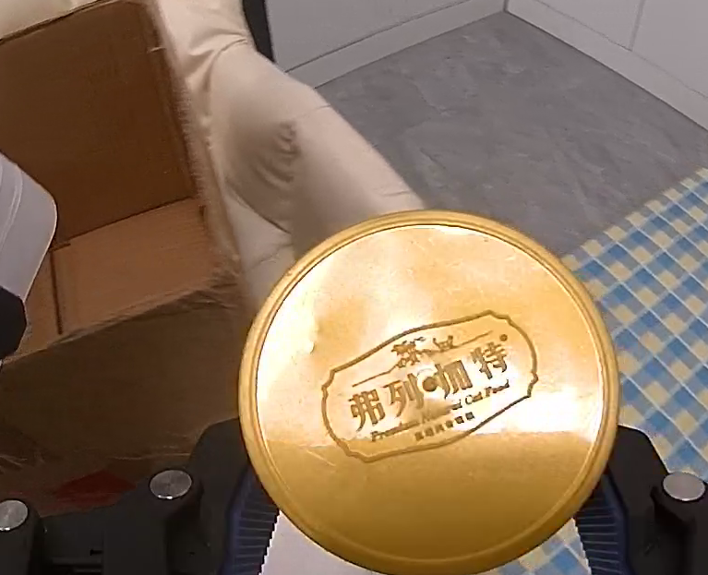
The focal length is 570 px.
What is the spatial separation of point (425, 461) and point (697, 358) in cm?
35.4

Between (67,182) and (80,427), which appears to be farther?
(67,182)

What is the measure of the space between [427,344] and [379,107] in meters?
1.235

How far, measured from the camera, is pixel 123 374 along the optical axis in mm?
215

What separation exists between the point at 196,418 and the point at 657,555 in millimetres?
239

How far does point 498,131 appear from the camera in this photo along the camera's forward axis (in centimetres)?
117.3

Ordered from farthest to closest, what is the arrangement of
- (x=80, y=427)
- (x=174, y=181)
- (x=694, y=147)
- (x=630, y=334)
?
(x=694, y=147) → (x=174, y=181) → (x=630, y=334) → (x=80, y=427)

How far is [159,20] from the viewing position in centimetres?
30.8

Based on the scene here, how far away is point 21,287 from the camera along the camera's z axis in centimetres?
13.3

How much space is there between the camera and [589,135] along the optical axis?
114.7 centimetres

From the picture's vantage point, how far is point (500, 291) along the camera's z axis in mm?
84

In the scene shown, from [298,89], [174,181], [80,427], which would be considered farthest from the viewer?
[174,181]

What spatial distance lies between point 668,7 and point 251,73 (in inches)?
42.71

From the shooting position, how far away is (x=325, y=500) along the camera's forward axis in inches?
3.07

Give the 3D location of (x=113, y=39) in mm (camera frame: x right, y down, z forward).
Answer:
(-181, -174, 360)

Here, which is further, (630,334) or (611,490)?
(630,334)

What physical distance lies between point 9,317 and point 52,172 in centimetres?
35.6

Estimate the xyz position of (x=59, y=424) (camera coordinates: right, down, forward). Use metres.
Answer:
(-0.130, 0.062, 0.221)

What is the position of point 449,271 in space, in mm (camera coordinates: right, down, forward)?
(14, -2, 85)

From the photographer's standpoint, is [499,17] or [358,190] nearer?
[358,190]

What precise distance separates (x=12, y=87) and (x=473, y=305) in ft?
1.346

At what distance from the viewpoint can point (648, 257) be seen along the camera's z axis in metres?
0.400

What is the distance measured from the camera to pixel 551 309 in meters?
0.082
